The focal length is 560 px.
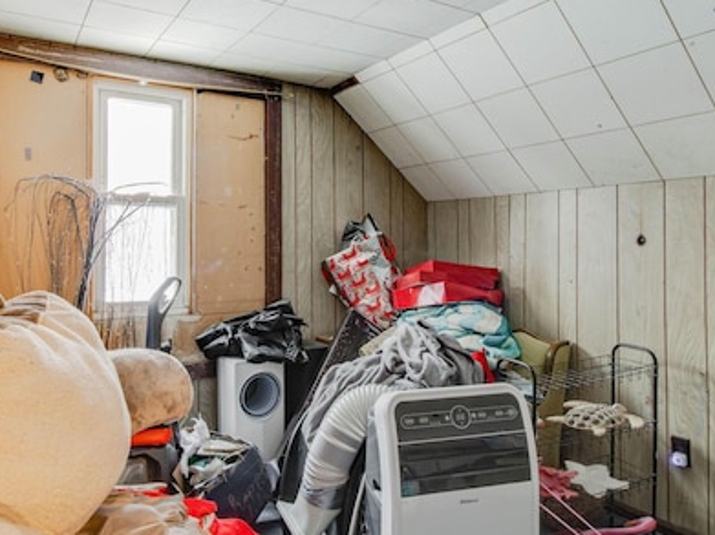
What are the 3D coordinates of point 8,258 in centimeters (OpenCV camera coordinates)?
(-169, -5, 258)

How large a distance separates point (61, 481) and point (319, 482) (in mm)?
1357

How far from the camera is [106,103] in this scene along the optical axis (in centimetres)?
285

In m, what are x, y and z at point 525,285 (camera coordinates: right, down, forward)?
(0.92, 0.09, 3.16)

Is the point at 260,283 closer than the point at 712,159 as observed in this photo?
No

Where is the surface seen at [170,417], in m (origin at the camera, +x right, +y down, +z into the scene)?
(-0.36, 0.29, 1.06)

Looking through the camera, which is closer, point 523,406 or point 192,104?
point 523,406

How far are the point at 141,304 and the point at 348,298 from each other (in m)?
1.20

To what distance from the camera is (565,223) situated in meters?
2.94

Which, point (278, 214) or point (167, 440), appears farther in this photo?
point (278, 214)

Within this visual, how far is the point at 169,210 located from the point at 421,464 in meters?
2.12

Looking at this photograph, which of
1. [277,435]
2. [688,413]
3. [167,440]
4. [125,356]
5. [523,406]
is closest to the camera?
[125,356]

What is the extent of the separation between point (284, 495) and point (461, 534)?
3.52 feet

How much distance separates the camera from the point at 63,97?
268 centimetres

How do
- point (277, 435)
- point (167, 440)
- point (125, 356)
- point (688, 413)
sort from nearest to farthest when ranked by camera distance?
point (125, 356) < point (167, 440) < point (688, 413) < point (277, 435)

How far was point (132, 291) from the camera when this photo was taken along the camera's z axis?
2.88m

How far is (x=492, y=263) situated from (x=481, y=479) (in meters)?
1.90

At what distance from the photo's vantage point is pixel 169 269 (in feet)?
10.0

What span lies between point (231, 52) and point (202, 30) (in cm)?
31

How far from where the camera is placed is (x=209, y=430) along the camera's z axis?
9.69 feet

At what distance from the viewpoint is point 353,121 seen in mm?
3555

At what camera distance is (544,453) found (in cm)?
267

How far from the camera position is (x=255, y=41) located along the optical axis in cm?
264
